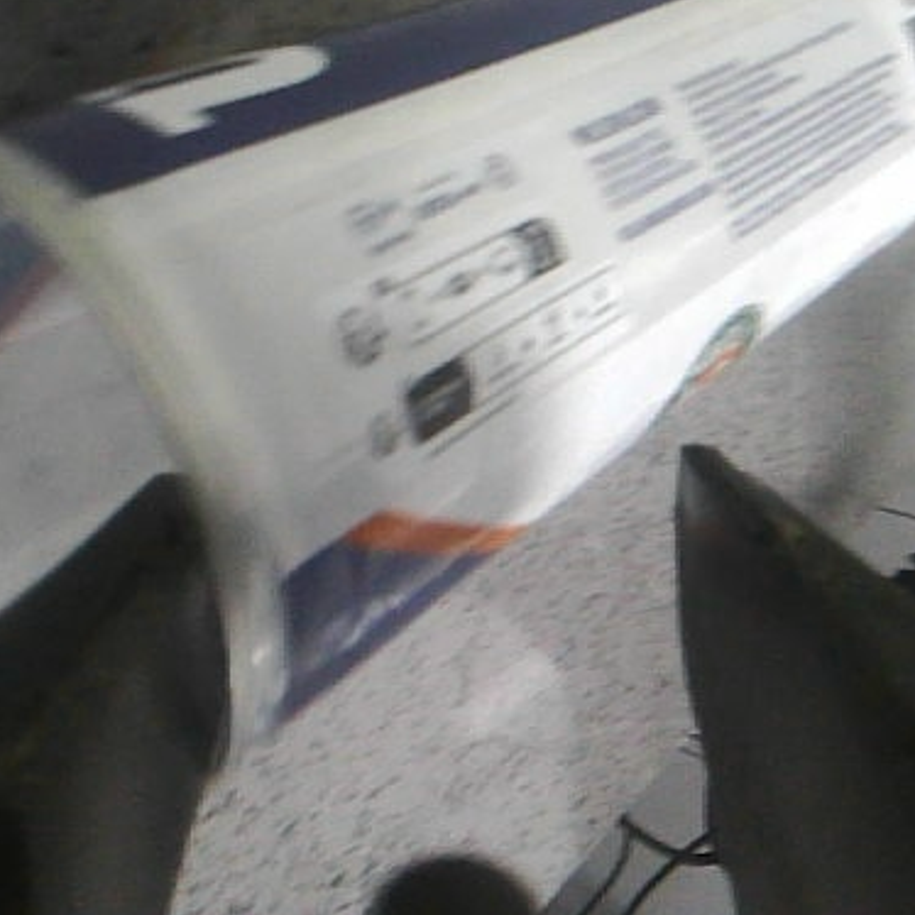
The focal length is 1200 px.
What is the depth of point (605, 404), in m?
0.148
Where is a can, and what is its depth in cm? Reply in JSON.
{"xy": [377, 280], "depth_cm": 12.3}
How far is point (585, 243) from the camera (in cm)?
14.4
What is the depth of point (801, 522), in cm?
10.3
